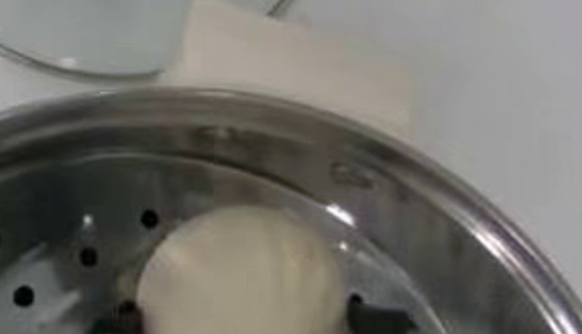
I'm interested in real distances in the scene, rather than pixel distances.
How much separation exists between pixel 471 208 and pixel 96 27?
0.795 feet

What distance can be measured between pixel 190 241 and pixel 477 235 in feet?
0.32

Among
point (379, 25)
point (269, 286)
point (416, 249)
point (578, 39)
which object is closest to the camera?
point (269, 286)

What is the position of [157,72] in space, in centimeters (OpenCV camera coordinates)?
(-7.9, -5.5, 38.8)

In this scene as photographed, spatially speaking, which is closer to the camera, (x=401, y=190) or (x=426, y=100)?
(x=401, y=190)

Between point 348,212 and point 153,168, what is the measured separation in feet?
0.24

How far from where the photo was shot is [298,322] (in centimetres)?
22.2

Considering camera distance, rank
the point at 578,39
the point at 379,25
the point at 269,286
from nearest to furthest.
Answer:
the point at 269,286
the point at 379,25
the point at 578,39

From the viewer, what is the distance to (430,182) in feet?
0.76

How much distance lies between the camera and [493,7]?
19.18 inches

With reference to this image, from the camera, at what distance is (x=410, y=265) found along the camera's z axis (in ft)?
0.83

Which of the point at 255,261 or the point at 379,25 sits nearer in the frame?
the point at 255,261

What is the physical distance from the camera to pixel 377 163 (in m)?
0.23

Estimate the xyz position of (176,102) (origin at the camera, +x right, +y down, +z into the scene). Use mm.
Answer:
(-38, -21, 218)

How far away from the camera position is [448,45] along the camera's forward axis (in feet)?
1.54

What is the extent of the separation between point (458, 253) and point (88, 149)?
135 millimetres

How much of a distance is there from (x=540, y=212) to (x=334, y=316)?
0.29m

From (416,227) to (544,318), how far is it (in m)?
0.06

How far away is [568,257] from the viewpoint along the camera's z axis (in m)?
0.48

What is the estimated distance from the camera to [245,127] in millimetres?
227

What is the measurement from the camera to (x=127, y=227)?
0.25 meters

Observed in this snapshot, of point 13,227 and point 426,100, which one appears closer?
point 13,227

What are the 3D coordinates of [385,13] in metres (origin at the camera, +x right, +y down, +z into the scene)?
(0.061, -0.102, 0.454)
